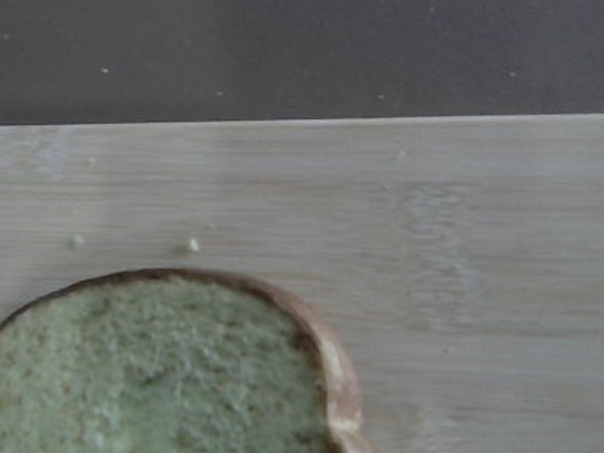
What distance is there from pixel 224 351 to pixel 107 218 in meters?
0.063

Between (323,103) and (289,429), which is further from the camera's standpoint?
(323,103)

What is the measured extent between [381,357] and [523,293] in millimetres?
40

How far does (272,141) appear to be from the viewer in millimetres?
194

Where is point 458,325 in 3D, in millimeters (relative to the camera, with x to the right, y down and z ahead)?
(41, 26, 186)

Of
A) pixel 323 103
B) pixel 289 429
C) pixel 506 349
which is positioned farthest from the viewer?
pixel 323 103

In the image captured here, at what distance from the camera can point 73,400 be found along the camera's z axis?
163 millimetres

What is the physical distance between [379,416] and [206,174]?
8.1 cm

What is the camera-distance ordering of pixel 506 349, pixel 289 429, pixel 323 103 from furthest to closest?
pixel 323 103 → pixel 506 349 → pixel 289 429

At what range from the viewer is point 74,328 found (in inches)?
6.50

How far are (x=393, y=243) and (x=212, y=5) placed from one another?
0.092m

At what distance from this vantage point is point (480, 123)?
0.187m

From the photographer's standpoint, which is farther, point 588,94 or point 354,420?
point 588,94

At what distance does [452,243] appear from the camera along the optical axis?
0.612 ft

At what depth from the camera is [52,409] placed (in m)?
0.164

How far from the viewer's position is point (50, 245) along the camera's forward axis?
0.659 feet

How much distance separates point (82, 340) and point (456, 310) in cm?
9.5

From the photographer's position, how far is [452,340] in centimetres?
18.6

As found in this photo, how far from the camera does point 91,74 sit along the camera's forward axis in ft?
0.713

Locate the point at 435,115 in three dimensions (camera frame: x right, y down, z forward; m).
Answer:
(0.038, -0.032, 0.202)

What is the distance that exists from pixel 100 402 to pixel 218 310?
3.6 cm

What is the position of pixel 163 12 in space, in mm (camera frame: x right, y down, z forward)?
(-43, -67, 214)
